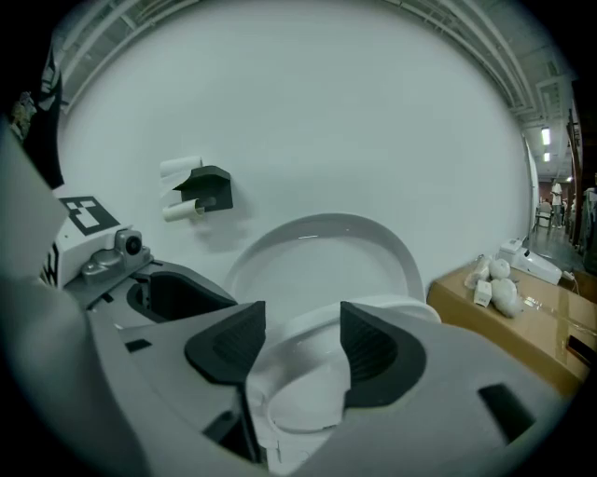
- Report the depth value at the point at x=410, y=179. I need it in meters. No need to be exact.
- 0.39 meters
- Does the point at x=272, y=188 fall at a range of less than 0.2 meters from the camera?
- No
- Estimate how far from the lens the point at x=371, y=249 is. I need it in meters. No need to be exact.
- 0.22 meters
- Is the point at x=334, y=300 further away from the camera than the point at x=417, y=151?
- No
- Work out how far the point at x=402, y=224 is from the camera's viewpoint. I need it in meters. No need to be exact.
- 0.42 meters
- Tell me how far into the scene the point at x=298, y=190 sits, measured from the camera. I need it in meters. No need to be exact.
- 0.38 meters
